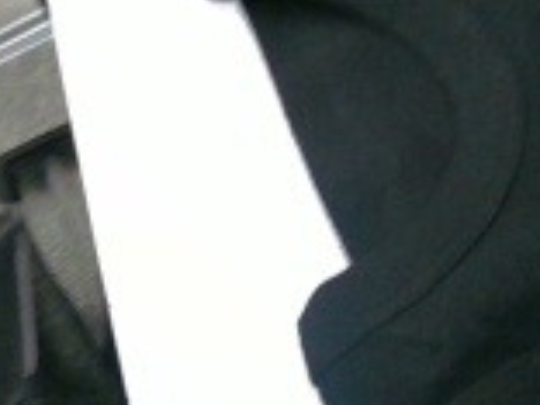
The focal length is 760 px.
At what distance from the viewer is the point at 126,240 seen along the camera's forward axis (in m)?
0.19

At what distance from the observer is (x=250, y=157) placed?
7.62 inches

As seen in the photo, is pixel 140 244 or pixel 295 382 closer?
pixel 295 382

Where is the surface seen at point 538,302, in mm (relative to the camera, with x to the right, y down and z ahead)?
(54, 20, 150)

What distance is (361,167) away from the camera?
181 millimetres

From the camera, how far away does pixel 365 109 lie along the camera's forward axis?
0.621ft

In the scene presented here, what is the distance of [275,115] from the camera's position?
19.8cm

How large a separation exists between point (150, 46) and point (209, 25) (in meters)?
0.02

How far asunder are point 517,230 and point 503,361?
3.0 centimetres

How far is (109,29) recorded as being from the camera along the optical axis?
9.27 inches

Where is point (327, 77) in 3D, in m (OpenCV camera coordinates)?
(0.015, -0.033, 0.198)

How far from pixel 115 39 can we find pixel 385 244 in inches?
4.48

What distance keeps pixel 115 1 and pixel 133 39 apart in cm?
2.0

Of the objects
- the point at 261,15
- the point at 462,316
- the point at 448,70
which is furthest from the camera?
the point at 261,15

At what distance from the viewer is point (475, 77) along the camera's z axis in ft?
0.60

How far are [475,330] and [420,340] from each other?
1.1 centimetres

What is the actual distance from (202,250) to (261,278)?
18 millimetres

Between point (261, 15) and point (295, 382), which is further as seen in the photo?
point (261, 15)

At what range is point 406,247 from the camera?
166mm

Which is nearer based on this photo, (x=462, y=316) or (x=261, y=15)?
(x=462, y=316)

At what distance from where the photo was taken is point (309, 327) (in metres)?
0.16

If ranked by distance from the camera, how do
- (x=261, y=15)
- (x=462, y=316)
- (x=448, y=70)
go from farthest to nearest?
(x=261, y=15)
(x=448, y=70)
(x=462, y=316)

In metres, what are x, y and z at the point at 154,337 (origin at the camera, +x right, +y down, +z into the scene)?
(-0.027, 0.031, 0.178)
